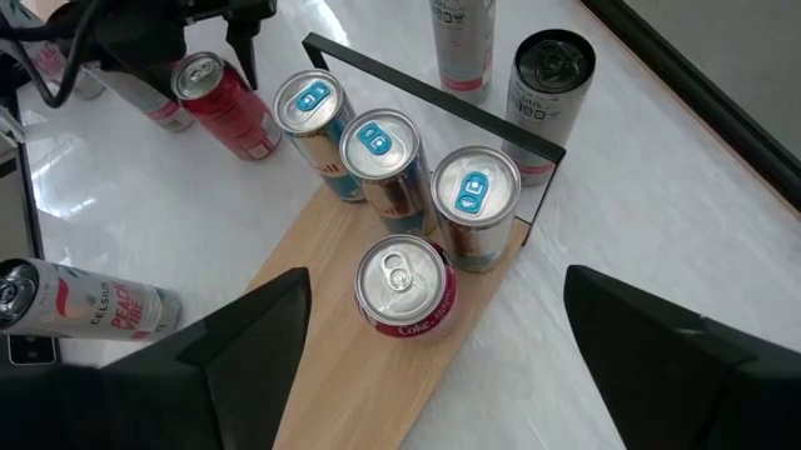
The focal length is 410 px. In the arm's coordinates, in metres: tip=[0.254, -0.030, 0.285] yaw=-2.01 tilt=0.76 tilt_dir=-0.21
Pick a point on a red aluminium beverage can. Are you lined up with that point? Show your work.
Red aluminium beverage can: pixel (404, 281)
Where the gripper would land if it went straight down: (478, 359)
Offset right in the image ≈ -0.035 m
Offset up in the image ≈ 0.034 m
Image right, in the arm's axes = (cos(yaw), sin(yaw)) = (cos(-2.01), sin(-2.01)) = (-0.425, -0.905)
Image up, in the arm's axes = (-sin(yaw), cos(yaw)) = (0.905, -0.425)
Move = offset right · image right + offset up · image up = -0.035 · (-0.425, -0.905) + 0.034 · (0.905, -0.425) = (0.046, 0.017) m
Target = tip + move = (0.254, -0.030) + (0.046, 0.017) = (0.300, -0.013) m
Length of the move = √(0.046² + 0.017²) = 0.049 m
Lined up (within 0.02 m)? 0.049 ≥ 0.02, so no
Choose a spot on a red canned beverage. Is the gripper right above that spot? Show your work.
Red canned beverage: pixel (218, 98)
Where the gripper would land if it went straight down: (478, 359)
Offset right in the image ≈ -0.220 m
Offset up in the image ≈ 0.228 m
Image right, in the arm's axes = (cos(yaw), sin(yaw)) = (cos(-2.01), sin(-2.01)) = (-0.425, -0.905)
Image up, in the arm's axes = (-sin(yaw), cos(yaw)) = (0.905, -0.425)
Move = offset right · image right + offset up · image up = -0.220 · (-0.425, -0.905) + 0.228 · (0.905, -0.425) = (0.300, 0.102) m
Target = tip + move = (0.254, -0.030) + (0.300, 0.102) = (0.554, 0.072) m
Length of the move = √(0.300² + 0.102²) = 0.317 m
Lined up (within 0.02 m)? 0.317 ≥ 0.02, so no
